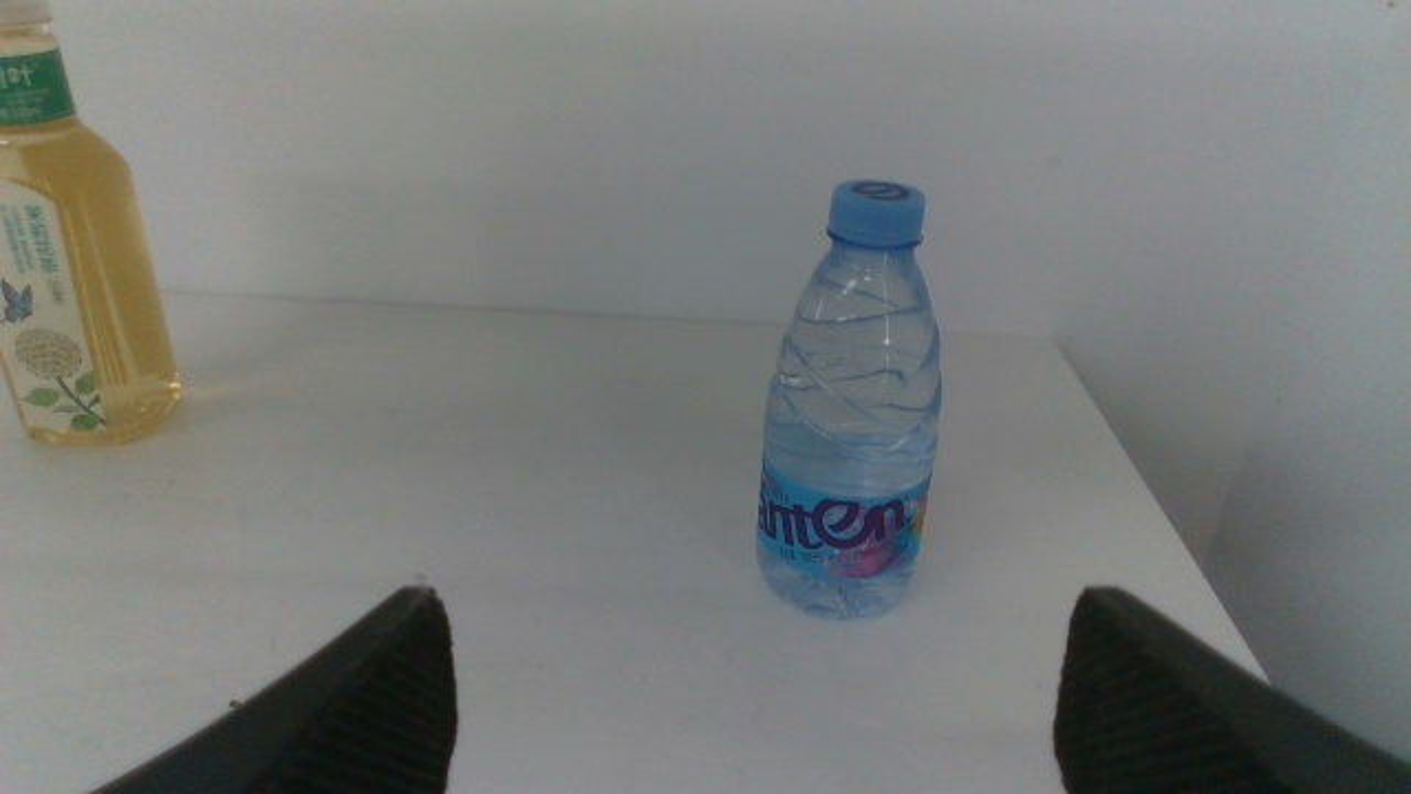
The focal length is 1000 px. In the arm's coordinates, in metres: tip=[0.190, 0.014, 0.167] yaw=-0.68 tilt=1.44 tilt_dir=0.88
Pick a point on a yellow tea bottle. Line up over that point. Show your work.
Yellow tea bottle: pixel (78, 265)
Spot straight below the gripper: below the image
Gap right in the image ≈ -0.278 m
Gap up in the image ≈ 0.327 m
Image right, in the arm's axes = (cos(yaw), sin(yaw)) = (cos(-0.68), sin(-0.68)) = (0.778, -0.629)
Image up, in the arm's axes = (-sin(yaw), cos(yaw)) = (0.629, 0.778)
Move = gap right * image right + gap up * image up = -0.278 * (0.778, -0.629) + 0.327 * (0.629, 0.778) = (-0.011, 0.429) m
New position = tip + move = (0.190, 0.014) + (-0.011, 0.429) = (0.179, 0.443) m
Distance to move = sqrt((-0.011)^2 + 0.429^2) = 0.429 m
Lined up already (within 0.02 m)? 0.429 >= 0.02, so no
